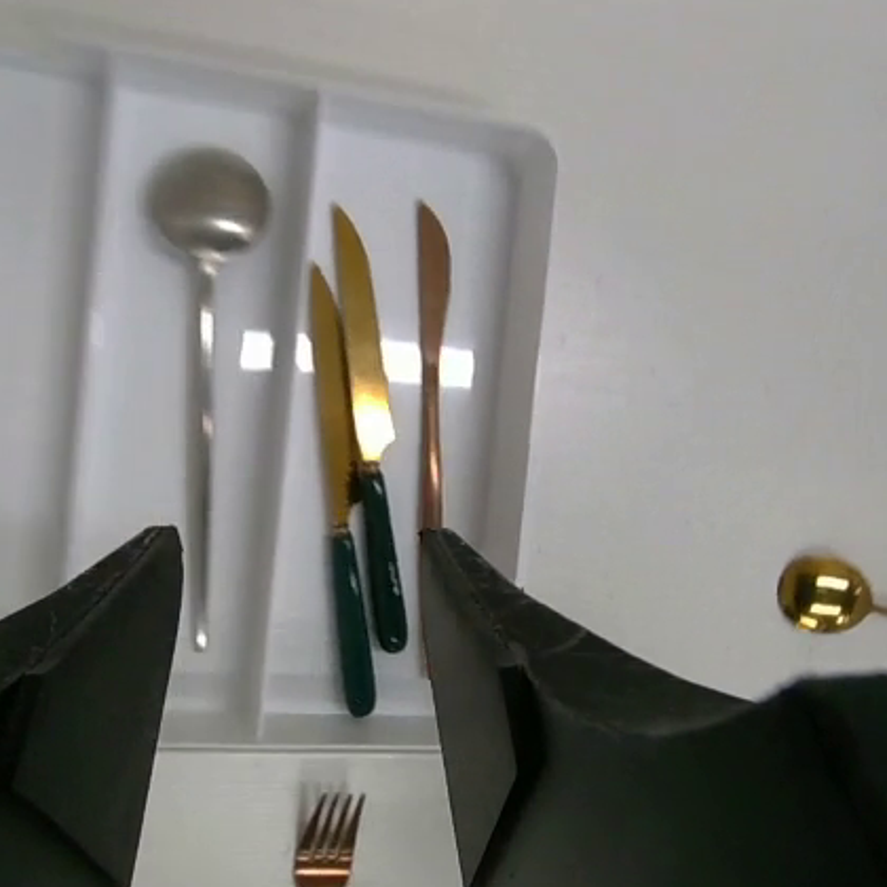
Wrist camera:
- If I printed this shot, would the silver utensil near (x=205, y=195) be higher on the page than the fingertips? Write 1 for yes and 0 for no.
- 1
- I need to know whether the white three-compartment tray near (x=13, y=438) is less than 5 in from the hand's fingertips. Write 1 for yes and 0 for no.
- 0
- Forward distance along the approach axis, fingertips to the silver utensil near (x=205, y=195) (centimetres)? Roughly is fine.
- ~21 cm
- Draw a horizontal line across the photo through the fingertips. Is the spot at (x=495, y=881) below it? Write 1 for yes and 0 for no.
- 1
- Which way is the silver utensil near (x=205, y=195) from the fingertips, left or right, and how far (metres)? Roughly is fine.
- left 0.04 m
